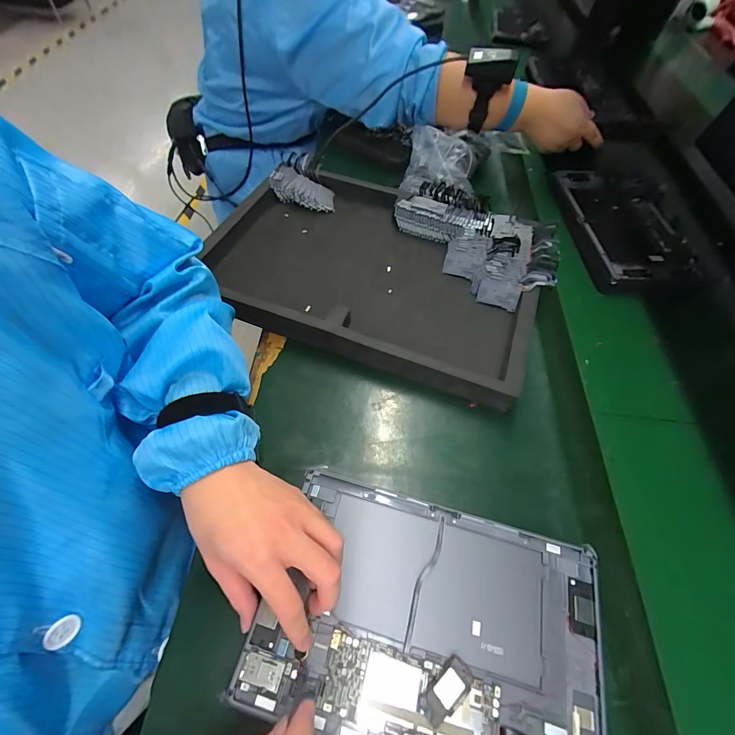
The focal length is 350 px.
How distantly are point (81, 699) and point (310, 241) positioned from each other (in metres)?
0.514

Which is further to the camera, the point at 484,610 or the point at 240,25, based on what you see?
the point at 240,25

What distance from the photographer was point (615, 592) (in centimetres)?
29.4

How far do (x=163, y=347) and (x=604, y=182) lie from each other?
2.408 feet

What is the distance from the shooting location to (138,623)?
0.279 meters

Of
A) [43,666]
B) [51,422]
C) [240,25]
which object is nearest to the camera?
[51,422]

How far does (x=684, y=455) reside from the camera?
390 mm

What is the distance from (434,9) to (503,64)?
81.3cm

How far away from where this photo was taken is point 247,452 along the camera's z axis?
28.0 cm

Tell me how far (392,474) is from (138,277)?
28.6 cm

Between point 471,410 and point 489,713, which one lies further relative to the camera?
point 471,410

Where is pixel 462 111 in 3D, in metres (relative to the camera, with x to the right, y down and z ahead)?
(0.165, -0.445, 0.606)

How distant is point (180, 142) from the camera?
81.6 cm

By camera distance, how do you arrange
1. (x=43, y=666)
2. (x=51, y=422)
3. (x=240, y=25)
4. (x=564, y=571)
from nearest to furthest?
(x=51, y=422) < (x=43, y=666) < (x=564, y=571) < (x=240, y=25)

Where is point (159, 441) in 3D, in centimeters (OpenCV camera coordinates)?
(-15.0, 5.3, 25.1)

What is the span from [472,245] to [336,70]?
0.409 metres

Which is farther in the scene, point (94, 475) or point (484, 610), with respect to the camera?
point (484, 610)

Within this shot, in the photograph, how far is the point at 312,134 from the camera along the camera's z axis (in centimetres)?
72.8

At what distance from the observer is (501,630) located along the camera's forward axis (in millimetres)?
269

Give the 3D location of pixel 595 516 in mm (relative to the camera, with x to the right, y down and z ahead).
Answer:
(214, 140, 327)

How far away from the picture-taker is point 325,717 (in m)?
0.239

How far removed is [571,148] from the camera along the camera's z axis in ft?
2.008

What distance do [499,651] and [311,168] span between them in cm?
62.0
